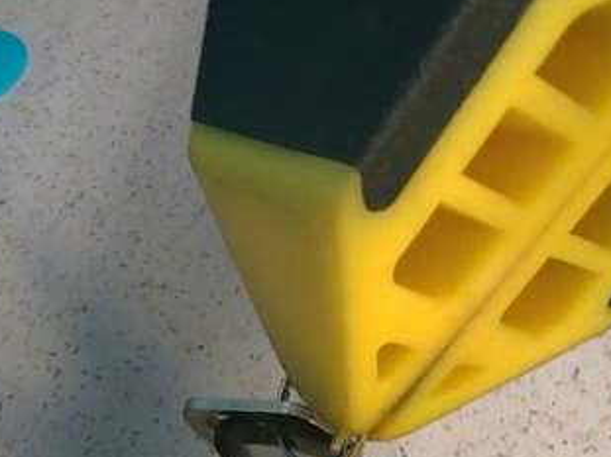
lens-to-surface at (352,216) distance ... 6.7cm
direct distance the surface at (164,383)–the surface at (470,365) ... 22.9cm
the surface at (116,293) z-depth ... 33.2cm
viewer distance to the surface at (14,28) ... 47.1cm
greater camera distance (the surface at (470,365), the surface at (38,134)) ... The surface at (38,134)
